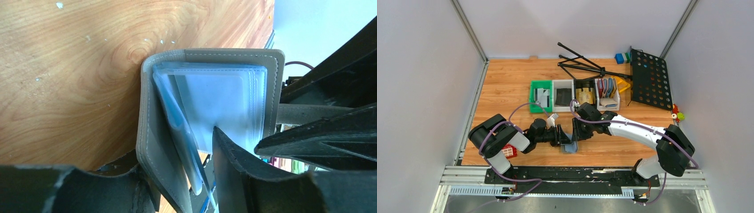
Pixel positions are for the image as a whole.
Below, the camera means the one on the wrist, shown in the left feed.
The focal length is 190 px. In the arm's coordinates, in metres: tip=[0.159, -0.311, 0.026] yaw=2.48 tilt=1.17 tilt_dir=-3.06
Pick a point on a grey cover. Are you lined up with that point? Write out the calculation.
Grey cover: pixel (231, 56)
Where the gripper would land if lowered vertically: (190, 130)
Offset right in the image ≈ -0.002 m
Offset up in the image ≈ 0.056 m
Image right, in the arm's axes = (cos(yaw), sin(yaw)) = (cos(2.48), sin(2.48)) = (-0.789, 0.614)
Image up, in the arm's axes = (-sin(yaw), cos(yaw)) = (-0.614, -0.789)
Move = offset right · image right + offset up · image up = -0.002 · (-0.789, 0.614) + 0.056 · (-0.614, -0.789) = (-0.033, -0.045) m
Target = tip + move = (0.159, -0.311) + (-0.033, -0.045) = (0.126, -0.356) m
Length of the move = √((-0.033)² + (-0.045)²) = 0.056 m
Lined up (within 0.02 m)? 0.056 ≥ 0.02, so no
